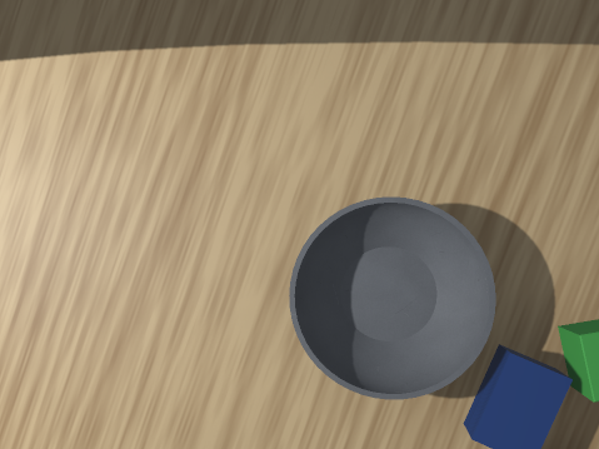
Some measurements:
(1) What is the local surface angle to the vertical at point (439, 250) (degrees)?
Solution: Around 49 degrees.
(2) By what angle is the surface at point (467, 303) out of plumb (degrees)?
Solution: Around 43 degrees.
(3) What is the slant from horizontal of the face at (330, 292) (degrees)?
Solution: Around 37 degrees.
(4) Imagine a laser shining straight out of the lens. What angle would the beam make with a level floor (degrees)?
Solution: Around 82 degrees.
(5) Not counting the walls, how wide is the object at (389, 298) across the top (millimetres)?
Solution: Around 94 millimetres.
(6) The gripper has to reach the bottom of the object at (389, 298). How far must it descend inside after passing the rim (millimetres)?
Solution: Around 26 millimetres.
